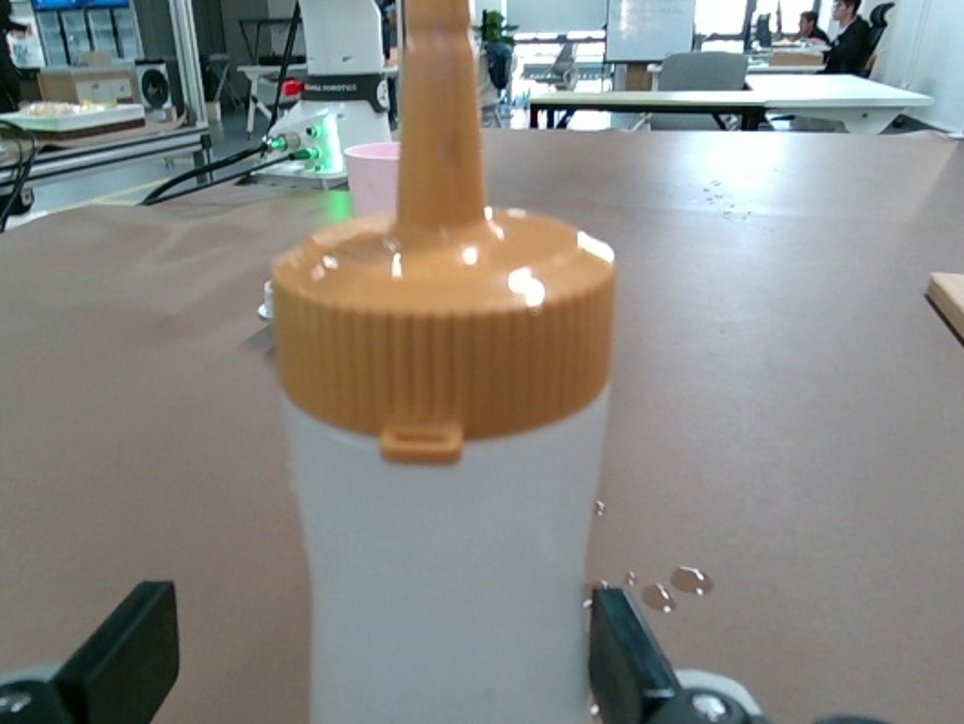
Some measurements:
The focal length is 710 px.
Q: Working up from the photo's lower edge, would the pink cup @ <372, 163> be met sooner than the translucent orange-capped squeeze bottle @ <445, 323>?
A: no
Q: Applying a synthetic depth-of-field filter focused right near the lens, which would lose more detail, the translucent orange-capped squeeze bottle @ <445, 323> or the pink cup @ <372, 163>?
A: the pink cup
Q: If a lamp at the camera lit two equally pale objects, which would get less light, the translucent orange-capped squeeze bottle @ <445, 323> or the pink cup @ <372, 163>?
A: the pink cup
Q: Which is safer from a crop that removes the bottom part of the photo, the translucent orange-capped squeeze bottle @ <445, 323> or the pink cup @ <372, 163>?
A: the pink cup
